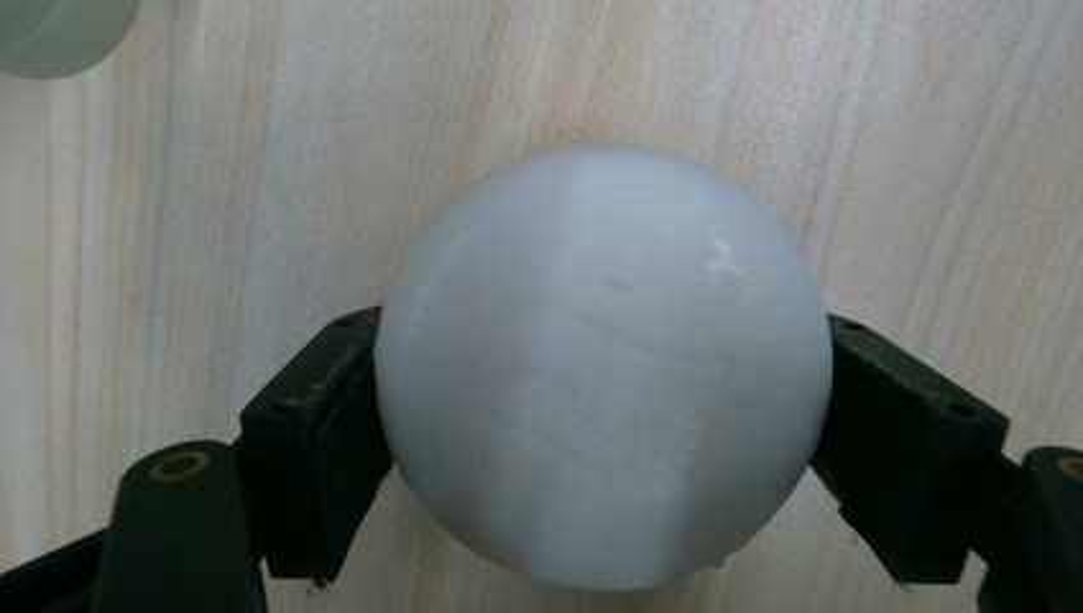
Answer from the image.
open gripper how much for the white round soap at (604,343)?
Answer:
About 0.060 m.
